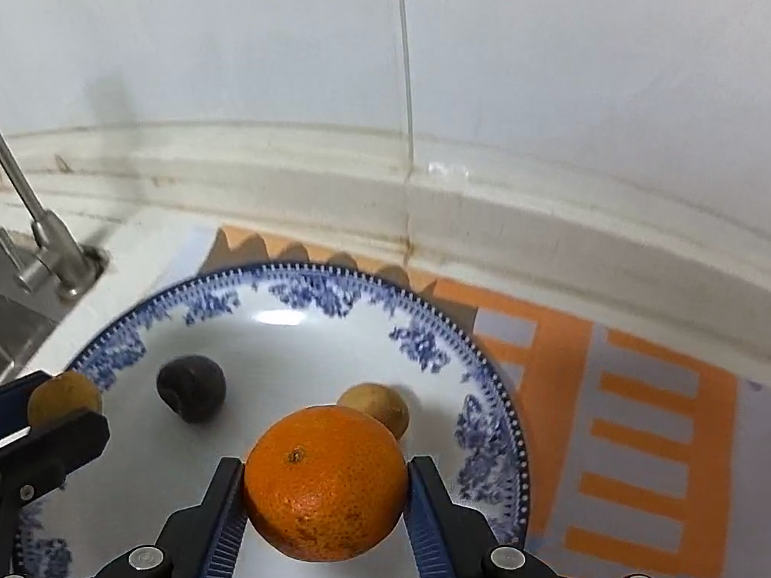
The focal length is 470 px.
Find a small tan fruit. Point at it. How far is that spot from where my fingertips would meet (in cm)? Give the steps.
Where the fingertips would meet: pixel (329, 472), depth ≈ 12.9 cm
Small tan fruit: pixel (387, 406), depth ≈ 16.7 cm
Forward = object depth − fingertip depth = 16.7 − 12.9 = 3.8 cm
Right of the fingertips ≈ 2.1 cm
Down from the fingertips ≈ -1.4 cm
Distance = √(forward² + right² + down²) = √(3.8² + 2.1² + (-1.4)²) = 4.6 cm
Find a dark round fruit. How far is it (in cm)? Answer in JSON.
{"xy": [191, 387], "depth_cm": 18.6}
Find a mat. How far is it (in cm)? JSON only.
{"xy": [646, 429], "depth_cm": 16.4}
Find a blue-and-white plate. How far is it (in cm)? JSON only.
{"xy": [494, 429], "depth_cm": 16.8}
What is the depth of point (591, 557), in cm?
14.0
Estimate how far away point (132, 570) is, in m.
0.071
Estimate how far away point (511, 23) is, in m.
0.147
